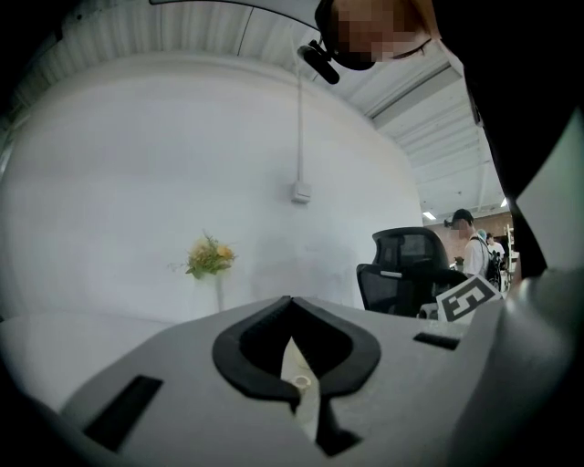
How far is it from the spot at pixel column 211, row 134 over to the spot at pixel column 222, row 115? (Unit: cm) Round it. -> ~13 centimetres
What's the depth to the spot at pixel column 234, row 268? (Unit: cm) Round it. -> ~50 centimetres
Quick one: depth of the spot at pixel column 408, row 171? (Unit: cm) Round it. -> ~144 centimetres
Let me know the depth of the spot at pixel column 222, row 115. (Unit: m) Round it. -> ~0.50 metres
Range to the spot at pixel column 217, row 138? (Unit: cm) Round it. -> ~49 centimetres
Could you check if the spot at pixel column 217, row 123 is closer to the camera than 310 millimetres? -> no
